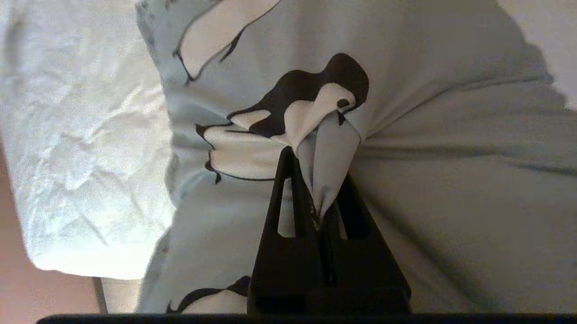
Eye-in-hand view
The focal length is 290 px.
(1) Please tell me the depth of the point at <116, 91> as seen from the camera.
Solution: 58.8 centimetres.
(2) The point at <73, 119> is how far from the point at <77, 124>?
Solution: 1.7 centimetres.
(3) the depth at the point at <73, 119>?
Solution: 66.3 centimetres.
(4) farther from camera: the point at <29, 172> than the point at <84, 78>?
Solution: Yes.
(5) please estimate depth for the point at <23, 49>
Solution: 67.1 centimetres.
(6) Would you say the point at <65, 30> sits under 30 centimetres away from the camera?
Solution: No.
